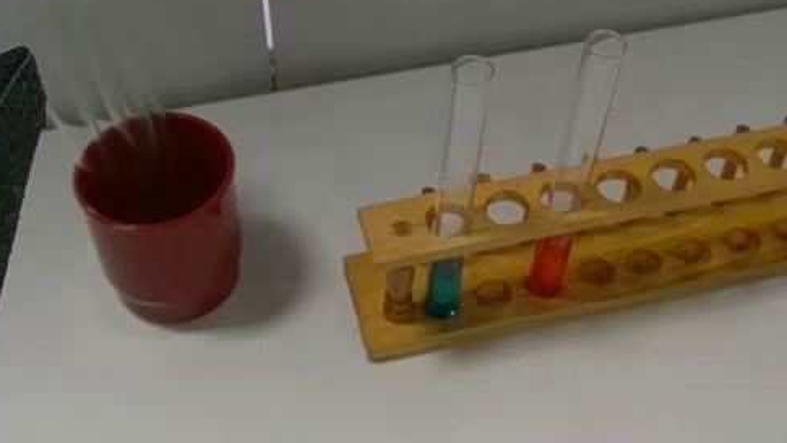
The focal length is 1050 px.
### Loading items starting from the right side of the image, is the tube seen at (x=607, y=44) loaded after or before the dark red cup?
before

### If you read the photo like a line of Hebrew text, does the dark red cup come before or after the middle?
after

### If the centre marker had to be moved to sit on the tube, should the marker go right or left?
right

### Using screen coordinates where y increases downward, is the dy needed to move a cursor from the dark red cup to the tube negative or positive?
negative

